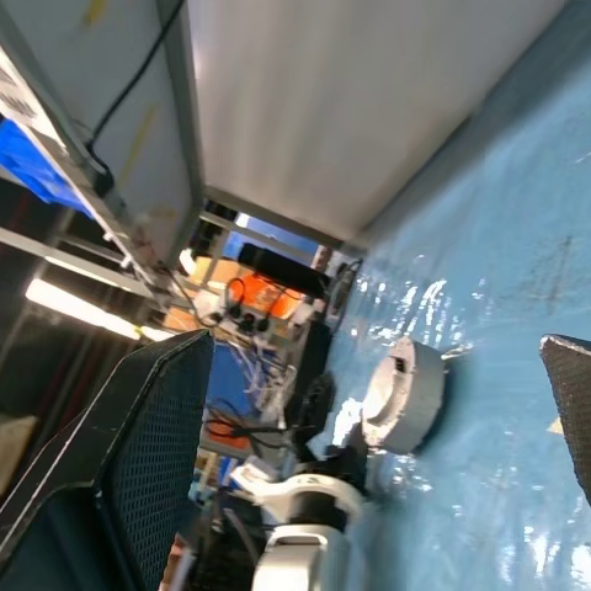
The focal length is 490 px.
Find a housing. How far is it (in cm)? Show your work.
Position in the image: (408, 395)
Edge pixels: (379, 451), (428, 346)
Span in the image = sqrt((428 - 379)**2 + (451 - 346)**2) = 116 px
True span ~ 9.0 cm
Depth = focal length * true span / span in the image = 490 * 9.0 / 116 = 38.0 cm
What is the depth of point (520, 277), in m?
0.337
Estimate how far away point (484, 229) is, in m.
0.432
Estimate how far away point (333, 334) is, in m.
0.928
